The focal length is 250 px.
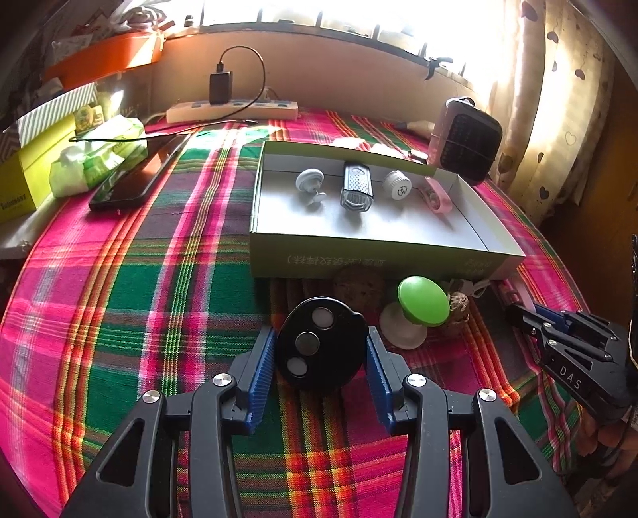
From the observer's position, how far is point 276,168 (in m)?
0.23

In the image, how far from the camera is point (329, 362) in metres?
0.11

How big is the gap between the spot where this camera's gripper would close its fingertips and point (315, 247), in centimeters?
4.7

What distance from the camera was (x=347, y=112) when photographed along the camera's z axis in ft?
1.66

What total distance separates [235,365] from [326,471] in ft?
0.22

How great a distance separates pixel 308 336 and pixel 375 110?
605 mm

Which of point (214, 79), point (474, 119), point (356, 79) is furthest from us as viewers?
point (356, 79)

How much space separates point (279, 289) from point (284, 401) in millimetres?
67

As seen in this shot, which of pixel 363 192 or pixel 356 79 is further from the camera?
pixel 356 79

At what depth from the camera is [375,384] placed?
88 mm

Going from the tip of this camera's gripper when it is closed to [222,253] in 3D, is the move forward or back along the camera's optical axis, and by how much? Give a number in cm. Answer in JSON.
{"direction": "forward", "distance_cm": 2.7}

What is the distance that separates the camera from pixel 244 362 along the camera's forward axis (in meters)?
0.09

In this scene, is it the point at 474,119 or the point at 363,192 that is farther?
the point at 474,119

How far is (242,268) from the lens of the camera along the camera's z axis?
15.3 cm

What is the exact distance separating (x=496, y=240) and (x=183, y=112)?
1.711 ft

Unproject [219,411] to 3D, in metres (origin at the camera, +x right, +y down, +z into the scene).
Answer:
(-0.030, 0.043, 0.062)

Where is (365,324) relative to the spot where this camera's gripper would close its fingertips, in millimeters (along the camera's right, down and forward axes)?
(22, -10, -21)

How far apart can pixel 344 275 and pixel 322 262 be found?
0.049 feet

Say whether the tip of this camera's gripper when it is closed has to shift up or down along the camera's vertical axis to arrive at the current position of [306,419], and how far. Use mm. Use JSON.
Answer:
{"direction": "down", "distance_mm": 36}

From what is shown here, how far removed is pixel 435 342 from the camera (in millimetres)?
142

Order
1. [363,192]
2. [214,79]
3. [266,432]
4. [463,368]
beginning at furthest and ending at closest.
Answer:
[214,79]
[363,192]
[463,368]
[266,432]

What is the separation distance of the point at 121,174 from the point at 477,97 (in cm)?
84.2

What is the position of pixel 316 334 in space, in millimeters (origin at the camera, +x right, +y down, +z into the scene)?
(-1, 29, 110)

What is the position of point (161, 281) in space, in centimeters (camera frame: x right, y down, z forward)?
(-10.1, 0.7, 13.4)

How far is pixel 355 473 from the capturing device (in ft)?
0.28

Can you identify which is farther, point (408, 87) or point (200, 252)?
point (408, 87)

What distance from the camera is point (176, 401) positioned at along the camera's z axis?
0.07 meters
